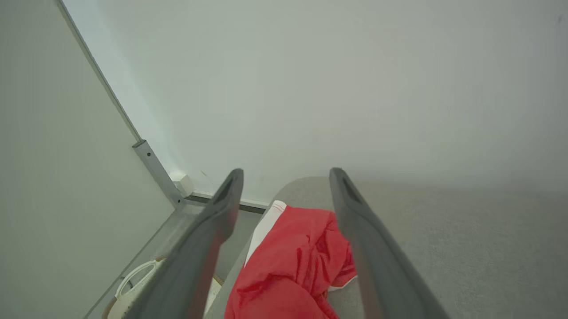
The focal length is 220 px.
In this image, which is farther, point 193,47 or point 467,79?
point 193,47

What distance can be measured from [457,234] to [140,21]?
834mm

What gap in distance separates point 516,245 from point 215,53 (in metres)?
0.669

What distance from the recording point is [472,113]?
403 mm

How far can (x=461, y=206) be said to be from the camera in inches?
13.37

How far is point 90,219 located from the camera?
54.7 centimetres

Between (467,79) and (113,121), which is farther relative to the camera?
(113,121)

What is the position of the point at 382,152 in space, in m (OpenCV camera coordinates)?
(0.235, -0.042, 0.512)

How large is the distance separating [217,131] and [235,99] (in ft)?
0.447

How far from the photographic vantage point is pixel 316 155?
0.582m

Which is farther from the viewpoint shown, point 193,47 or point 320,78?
point 193,47

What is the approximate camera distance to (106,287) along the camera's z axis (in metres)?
0.589

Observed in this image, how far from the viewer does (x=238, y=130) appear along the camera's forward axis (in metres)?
0.627

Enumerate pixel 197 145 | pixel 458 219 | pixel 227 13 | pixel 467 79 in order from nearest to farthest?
1. pixel 458 219
2. pixel 467 79
3. pixel 227 13
4. pixel 197 145

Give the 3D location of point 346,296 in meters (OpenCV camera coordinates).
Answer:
(0.076, 0.157, 0.259)

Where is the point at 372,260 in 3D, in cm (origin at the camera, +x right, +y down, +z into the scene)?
(2.8, 2.9, 6.7)

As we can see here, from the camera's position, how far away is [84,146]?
529 mm

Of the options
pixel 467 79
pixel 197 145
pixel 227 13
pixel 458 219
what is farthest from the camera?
pixel 197 145

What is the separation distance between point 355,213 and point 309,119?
471 mm

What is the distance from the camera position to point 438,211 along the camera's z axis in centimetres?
33.8

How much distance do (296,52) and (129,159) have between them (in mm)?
590

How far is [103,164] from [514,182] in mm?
1020

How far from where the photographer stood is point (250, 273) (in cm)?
27.7
